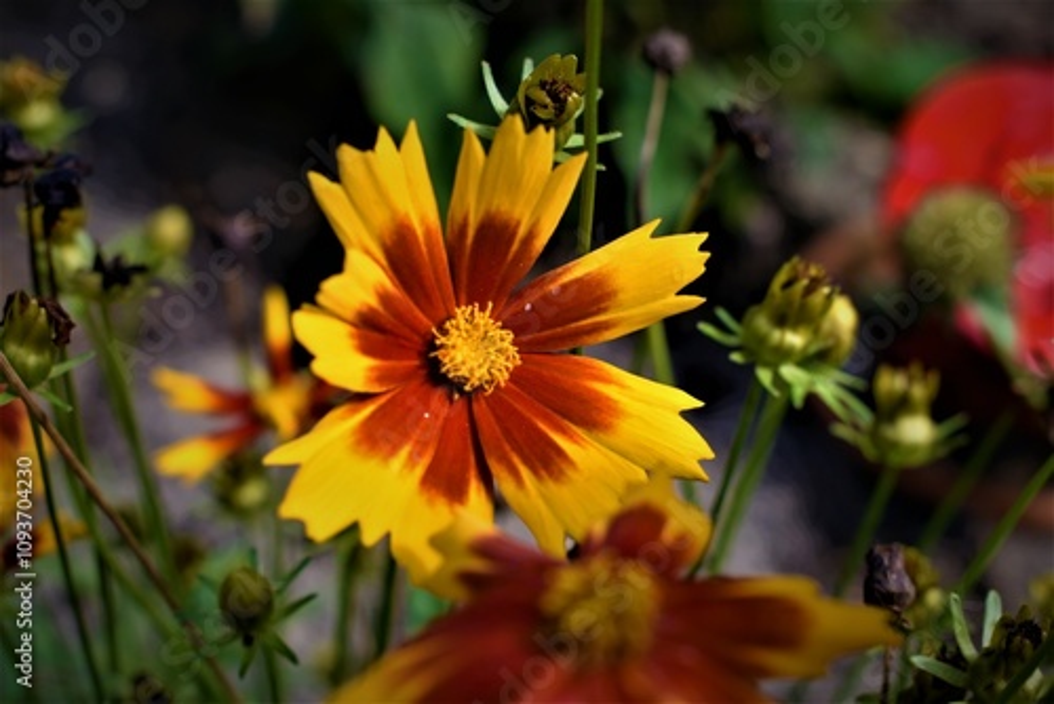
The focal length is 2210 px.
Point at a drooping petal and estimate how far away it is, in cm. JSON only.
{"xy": [770, 624], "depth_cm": 19.0}
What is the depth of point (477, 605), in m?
0.191
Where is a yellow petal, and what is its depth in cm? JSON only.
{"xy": [608, 291], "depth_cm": 23.1}
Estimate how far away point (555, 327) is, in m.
0.237
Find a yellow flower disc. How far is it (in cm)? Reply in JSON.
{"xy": [475, 350], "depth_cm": 23.5}
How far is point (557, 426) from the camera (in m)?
0.232
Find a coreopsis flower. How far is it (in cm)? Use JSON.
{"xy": [481, 355], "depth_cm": 23.4}
